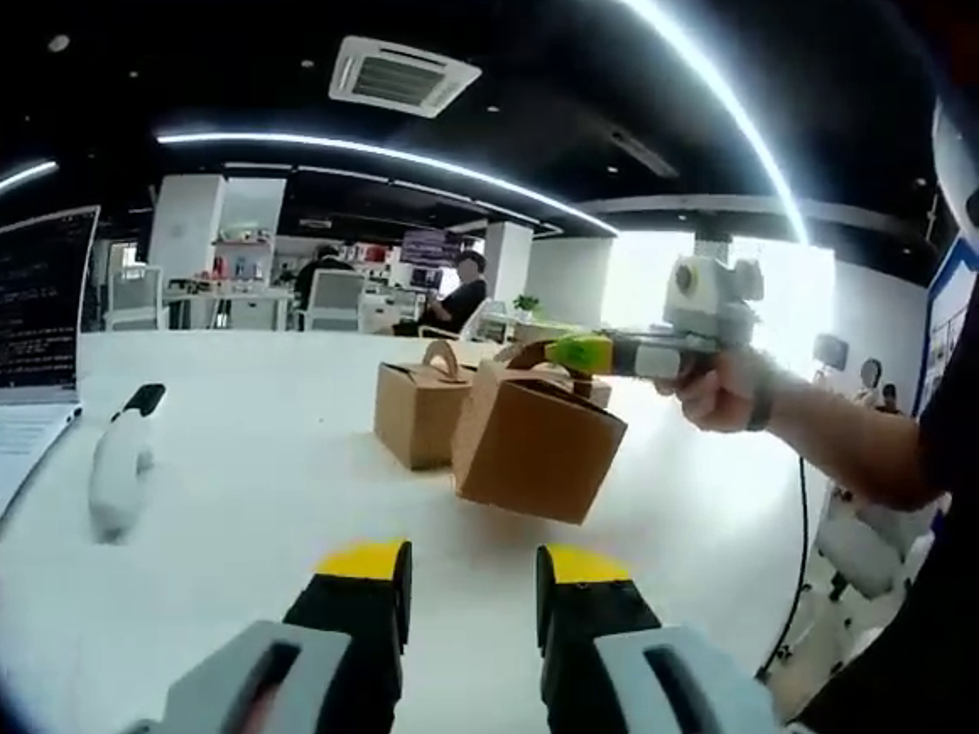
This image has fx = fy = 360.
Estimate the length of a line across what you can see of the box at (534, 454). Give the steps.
Actual size ~ 8.8 cm
Opposite edges: (519, 512), (553, 382)
Size in the image = sqrt((553 - 519)**2 + (512 - 382)**2) = 134 px
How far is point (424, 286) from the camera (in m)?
3.43
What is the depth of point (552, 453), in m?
0.22
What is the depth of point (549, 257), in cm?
550.6
